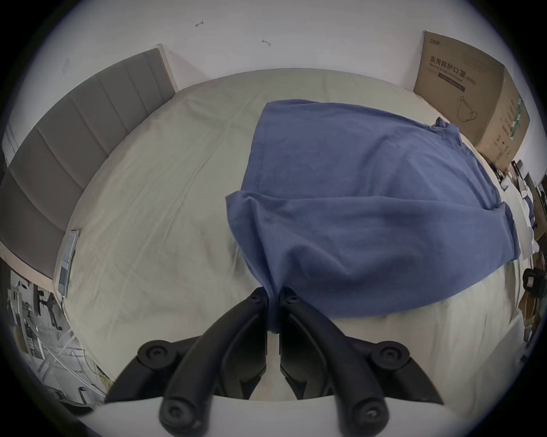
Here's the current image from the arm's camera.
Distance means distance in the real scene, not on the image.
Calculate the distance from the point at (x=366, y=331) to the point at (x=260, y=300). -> ~96 millimeters
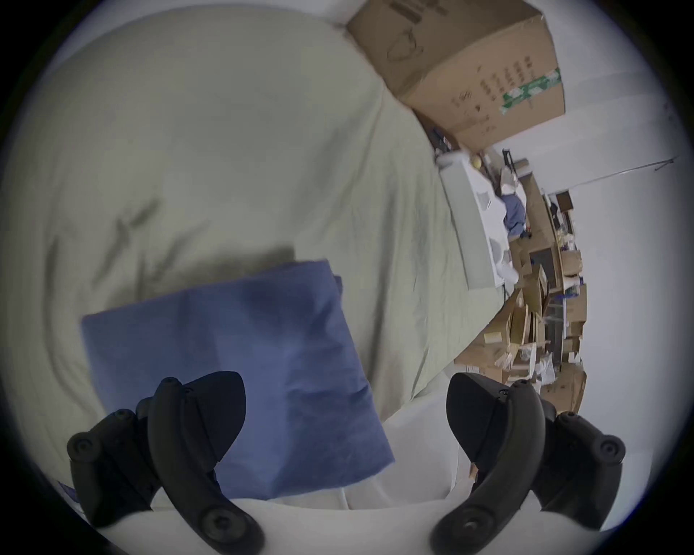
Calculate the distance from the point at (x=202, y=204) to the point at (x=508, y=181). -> ~970 millimeters
